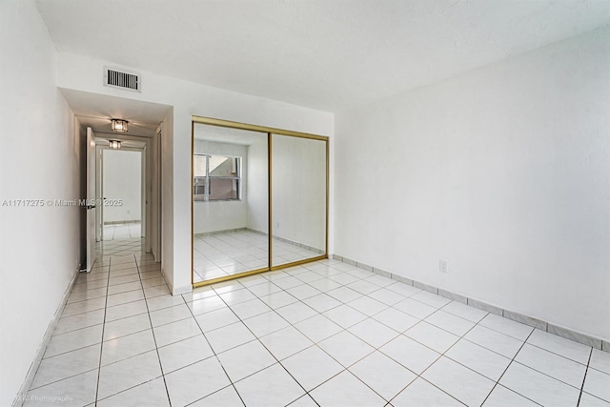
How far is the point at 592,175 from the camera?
2137mm

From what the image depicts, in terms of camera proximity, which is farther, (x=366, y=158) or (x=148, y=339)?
(x=366, y=158)

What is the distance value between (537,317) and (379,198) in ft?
6.71

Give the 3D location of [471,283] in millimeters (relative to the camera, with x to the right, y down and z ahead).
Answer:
(1773, 854, 2896)

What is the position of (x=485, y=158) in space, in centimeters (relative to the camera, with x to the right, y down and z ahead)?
(182, -45, 274)

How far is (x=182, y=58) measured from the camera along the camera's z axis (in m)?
2.60

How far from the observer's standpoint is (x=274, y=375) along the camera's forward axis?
1827 mm

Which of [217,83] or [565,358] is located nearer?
[565,358]

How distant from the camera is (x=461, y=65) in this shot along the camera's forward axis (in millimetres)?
2705

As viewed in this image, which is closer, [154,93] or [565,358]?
[565,358]

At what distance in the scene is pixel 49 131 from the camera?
228 centimetres

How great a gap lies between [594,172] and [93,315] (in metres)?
4.53

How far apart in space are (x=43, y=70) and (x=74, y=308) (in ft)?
7.29

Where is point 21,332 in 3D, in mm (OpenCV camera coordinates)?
(-1687, 765, 1616)

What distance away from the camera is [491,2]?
1789 millimetres

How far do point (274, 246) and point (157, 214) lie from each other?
78.0 inches

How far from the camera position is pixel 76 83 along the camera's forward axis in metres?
2.56

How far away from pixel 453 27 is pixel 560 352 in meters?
2.63

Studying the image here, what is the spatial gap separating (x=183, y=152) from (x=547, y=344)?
153 inches

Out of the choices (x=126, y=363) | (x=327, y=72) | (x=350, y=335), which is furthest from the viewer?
(x=327, y=72)

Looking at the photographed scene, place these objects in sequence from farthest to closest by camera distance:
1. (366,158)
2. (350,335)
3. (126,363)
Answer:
(366,158) → (350,335) → (126,363)

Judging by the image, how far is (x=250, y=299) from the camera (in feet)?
9.93

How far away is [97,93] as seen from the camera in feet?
8.77
